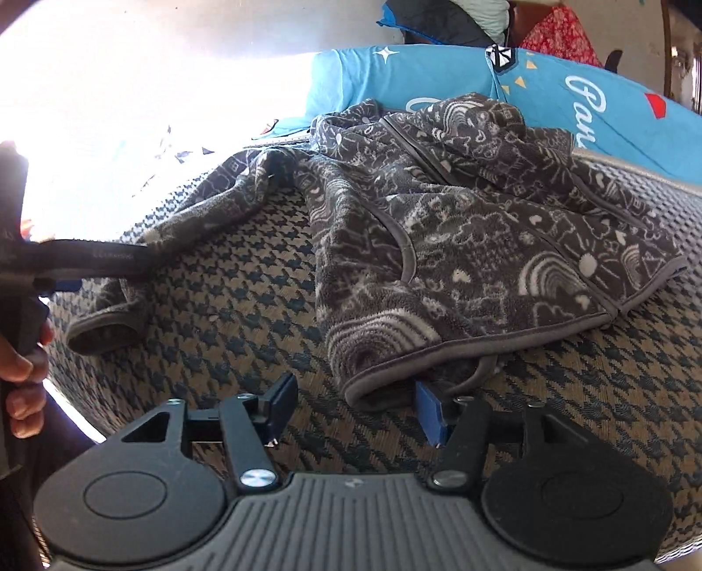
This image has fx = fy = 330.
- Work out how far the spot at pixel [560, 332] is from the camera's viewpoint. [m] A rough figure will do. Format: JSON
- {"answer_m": 0.16}
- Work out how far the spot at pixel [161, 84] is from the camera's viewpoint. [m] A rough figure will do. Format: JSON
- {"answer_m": 0.64}
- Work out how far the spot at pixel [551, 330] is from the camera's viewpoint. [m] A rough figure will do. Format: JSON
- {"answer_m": 0.16}
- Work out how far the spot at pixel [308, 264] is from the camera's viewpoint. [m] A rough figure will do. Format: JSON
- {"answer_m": 0.25}
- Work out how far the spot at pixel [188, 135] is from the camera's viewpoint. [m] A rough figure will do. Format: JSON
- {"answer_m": 0.62}
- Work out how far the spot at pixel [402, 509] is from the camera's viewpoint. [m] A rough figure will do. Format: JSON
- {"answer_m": 0.05}
